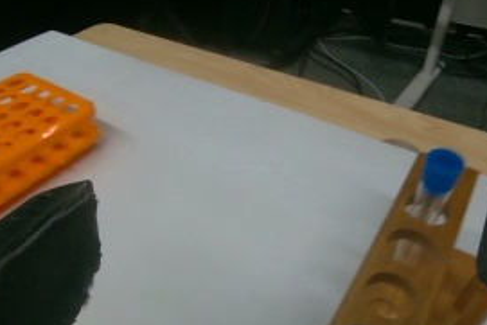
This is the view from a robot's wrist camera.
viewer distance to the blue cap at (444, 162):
174 millimetres
